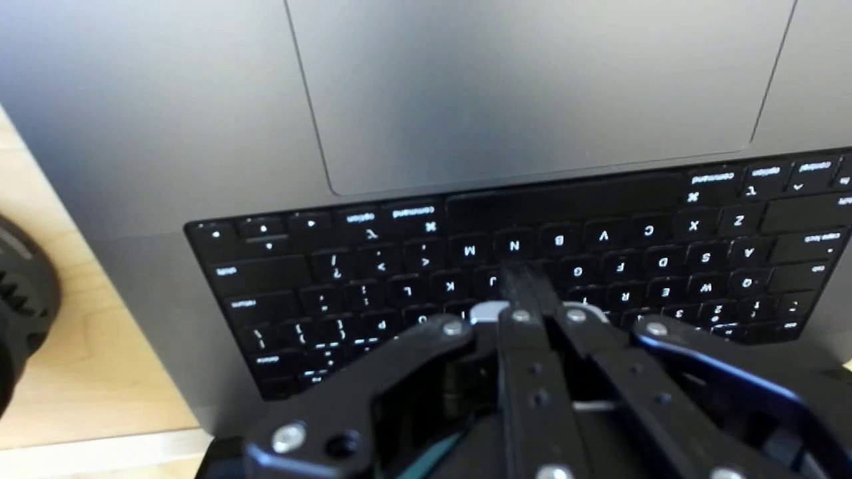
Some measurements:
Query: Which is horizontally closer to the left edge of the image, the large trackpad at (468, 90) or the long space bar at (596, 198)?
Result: the large trackpad
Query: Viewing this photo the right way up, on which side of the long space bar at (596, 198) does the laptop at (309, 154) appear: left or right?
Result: left
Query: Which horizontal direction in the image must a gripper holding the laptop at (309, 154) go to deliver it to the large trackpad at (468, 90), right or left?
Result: right
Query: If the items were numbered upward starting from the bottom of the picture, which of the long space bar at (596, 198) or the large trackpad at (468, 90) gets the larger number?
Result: the large trackpad
